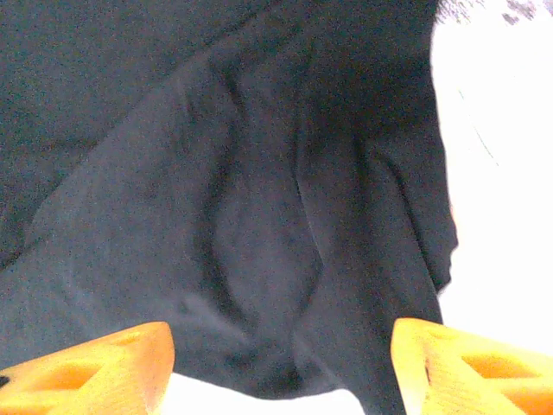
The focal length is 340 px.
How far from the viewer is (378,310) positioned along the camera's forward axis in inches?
6.05

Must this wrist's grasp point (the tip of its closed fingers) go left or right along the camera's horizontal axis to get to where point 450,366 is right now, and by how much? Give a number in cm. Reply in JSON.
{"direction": "right", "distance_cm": 3.2}

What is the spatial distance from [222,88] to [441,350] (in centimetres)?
15.7

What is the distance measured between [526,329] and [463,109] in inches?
4.18

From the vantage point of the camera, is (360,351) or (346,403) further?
(346,403)

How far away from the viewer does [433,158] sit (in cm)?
15.8

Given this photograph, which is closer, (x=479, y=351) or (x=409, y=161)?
(x=479, y=351)

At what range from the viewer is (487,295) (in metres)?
0.158

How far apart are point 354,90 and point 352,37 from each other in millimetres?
25

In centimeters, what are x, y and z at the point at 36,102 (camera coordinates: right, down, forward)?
(-15.9, -6.9, 21.9)

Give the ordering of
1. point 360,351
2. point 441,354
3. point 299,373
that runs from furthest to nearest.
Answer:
point 299,373 > point 360,351 > point 441,354

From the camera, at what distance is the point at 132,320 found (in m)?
0.198

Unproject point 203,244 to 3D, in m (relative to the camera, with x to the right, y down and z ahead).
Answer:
(-0.042, 0.020, 0.187)

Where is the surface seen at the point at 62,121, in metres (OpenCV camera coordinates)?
(-0.139, -0.055, 0.214)

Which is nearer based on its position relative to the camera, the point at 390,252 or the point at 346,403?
the point at 390,252

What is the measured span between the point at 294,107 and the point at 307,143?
0.78 inches

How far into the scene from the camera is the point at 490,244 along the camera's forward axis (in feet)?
0.510

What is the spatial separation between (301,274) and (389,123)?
8.7cm

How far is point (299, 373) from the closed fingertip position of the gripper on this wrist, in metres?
0.098

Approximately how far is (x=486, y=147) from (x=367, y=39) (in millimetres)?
75

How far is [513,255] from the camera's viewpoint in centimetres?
15.3

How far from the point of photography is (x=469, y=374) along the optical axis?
6.2 cm

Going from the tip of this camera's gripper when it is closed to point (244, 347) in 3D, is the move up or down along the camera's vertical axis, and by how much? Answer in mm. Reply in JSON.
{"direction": "down", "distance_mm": 44}

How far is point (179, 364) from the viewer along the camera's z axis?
0.201 metres

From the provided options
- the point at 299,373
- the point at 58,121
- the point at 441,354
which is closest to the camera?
the point at 441,354

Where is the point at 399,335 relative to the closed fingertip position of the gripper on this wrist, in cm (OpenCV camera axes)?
(3.1, -0.2, -0.4)

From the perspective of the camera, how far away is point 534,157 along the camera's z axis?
0.485 ft
